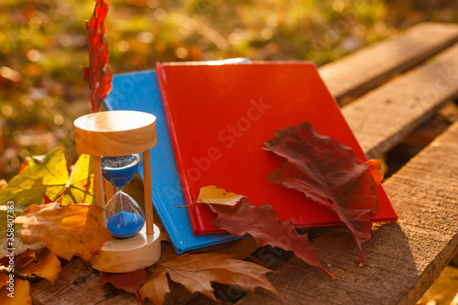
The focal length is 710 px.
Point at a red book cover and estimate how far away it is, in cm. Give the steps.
Position in the image: (241, 131)
Edges: (160, 89), (395, 213)
Size in the image = sqrt((395 - 160)**2 + (213 - 89)**2) = 266 px
Real size ~ 25.3 cm
Distance from the camera = focal length * real size / size in the image = 710 * 25.3 / 266 = 67.5 cm
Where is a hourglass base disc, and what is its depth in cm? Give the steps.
Position in the image: (129, 253)
Edges: (91, 266), (159, 242)
Size in the image = sqrt((159 - 91)**2 + (266 - 242)**2) = 72 px
Real size ~ 5.7 cm
Distance from the camera = focal length * real size / size in the image = 710 * 5.7 / 72 = 56.2 cm
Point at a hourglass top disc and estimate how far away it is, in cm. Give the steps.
Position in the image: (114, 133)
Edges: (75, 136), (155, 130)
Size in the image = sqrt((155 - 75)**2 + (136 - 130)**2) = 80 px
Real size ~ 5.9 cm
Distance from the camera = focal length * real size / size in the image = 710 * 5.9 / 80 = 52.4 cm
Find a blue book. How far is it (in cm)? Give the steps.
Position in the image: (161, 160)
Edges: (130, 72), (194, 248)
Size in the image = sqrt((194 - 130)**2 + (248 - 72)**2) = 187 px
Real size ~ 17.0 cm
Distance from the camera = focal length * real size / size in the image = 710 * 17.0 / 187 = 64.5 cm
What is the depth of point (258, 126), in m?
0.672
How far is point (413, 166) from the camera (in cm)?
73.4
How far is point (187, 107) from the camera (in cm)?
67.6
